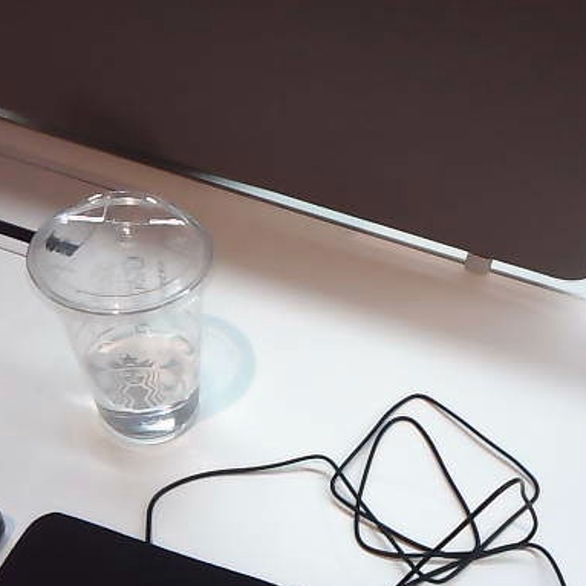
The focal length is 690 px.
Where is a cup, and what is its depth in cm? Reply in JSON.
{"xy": [120, 262], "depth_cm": 37.9}
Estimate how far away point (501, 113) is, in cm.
49.6
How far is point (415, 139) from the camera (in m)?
0.536
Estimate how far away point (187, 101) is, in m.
0.582
